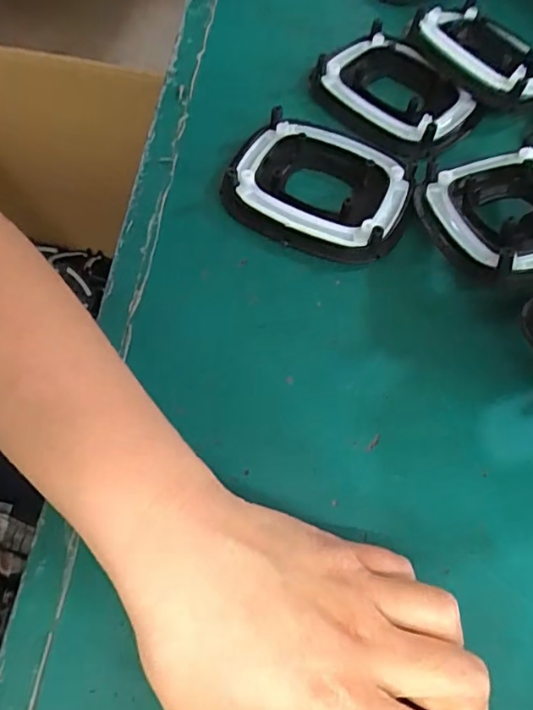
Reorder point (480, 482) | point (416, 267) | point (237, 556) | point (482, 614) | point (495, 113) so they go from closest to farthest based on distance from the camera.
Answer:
1. point (237, 556)
2. point (482, 614)
3. point (480, 482)
4. point (416, 267)
5. point (495, 113)

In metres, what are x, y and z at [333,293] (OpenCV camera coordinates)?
(0.037, -0.034, 0.306)

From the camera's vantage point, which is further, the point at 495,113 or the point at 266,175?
the point at 495,113

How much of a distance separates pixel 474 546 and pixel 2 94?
881 millimetres

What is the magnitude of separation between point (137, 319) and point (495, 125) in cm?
26.9

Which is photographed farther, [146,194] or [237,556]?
[146,194]

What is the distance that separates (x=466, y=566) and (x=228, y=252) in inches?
7.93

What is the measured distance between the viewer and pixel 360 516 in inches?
9.98

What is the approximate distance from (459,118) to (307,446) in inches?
9.74

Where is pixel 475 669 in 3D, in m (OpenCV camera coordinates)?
(0.070, 0.106, 0.189)

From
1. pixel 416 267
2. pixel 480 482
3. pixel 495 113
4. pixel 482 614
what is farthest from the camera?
pixel 495 113

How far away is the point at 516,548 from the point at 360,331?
12.5 cm

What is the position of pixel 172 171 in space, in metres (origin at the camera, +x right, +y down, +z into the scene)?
(-0.059, -0.116, 0.351)

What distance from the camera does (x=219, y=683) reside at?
7.05 inches

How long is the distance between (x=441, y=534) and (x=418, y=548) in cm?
1.2

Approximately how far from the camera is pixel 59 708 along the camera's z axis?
0.216 m

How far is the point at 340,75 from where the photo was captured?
391 millimetres

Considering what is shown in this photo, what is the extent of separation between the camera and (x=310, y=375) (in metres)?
0.284

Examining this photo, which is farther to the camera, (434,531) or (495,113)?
(495,113)

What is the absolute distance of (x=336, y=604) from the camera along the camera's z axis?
19.5 cm

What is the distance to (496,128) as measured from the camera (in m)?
0.373

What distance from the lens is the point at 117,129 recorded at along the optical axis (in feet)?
2.692

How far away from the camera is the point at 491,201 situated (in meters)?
0.327
